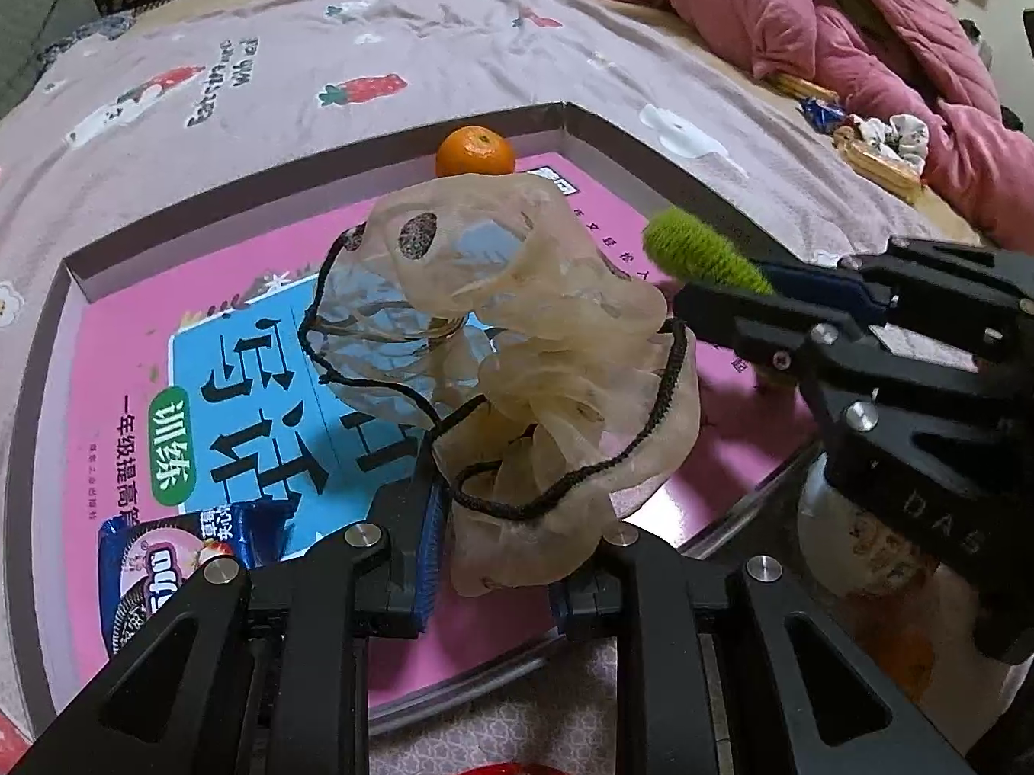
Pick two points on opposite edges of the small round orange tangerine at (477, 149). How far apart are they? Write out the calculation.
Physical span: about 3.7 cm
Opposite edges: (436, 152), (513, 148)
Apparent span = sqrt((513 - 436)^2 + (152 - 148)^2) = 77 px
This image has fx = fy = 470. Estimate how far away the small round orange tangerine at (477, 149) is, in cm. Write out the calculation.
Depth = focal length * physical span / apparent span = 470 * 3.7 / 77 = 22.6 cm
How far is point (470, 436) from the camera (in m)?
0.087
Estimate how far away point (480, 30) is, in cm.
45.7
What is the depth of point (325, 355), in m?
0.103
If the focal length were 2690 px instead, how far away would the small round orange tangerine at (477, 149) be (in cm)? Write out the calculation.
Depth = focal length * physical span / apparent span = 2690 * 3.7 / 77 = 129.3 cm
